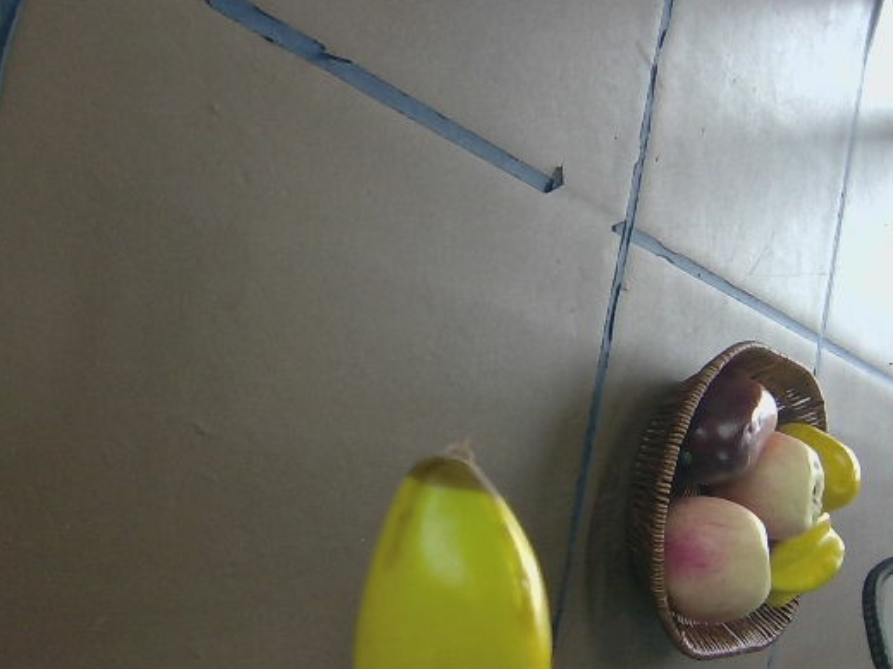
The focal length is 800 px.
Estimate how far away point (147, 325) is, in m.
0.30
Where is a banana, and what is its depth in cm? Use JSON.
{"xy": [451, 640], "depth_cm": 13.1}
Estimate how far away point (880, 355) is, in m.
0.94
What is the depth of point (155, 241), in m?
0.30
